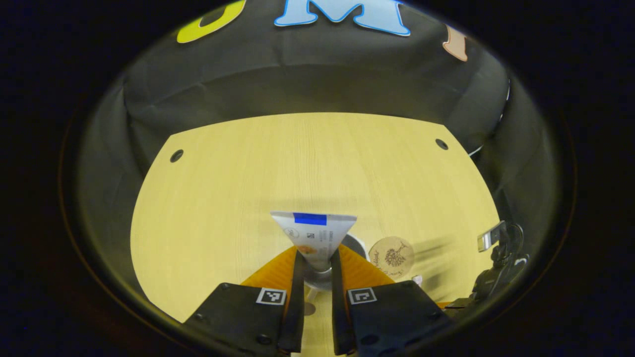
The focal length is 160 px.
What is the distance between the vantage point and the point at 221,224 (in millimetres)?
279

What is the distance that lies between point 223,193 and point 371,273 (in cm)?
35.4

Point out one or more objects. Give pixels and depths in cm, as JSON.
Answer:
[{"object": "toothpaste", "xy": [314, 237], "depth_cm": 9.3}]

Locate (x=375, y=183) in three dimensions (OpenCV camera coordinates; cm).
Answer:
(13.8, 0.5, 35.9)

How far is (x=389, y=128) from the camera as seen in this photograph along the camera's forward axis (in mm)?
511

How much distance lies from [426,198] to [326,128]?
0.383 m

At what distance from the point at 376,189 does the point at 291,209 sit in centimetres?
19.7

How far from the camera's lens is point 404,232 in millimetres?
287

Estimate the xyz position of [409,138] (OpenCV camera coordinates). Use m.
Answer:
(0.333, -0.180, 0.487)

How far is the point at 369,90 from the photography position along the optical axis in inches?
19.59

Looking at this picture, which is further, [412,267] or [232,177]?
[232,177]

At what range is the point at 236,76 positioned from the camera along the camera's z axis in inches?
16.47

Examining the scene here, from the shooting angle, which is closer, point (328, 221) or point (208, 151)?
point (328, 221)

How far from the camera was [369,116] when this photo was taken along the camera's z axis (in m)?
0.555

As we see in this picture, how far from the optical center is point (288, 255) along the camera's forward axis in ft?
0.392

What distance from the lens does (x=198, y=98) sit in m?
0.451

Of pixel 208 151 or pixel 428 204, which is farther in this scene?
pixel 208 151
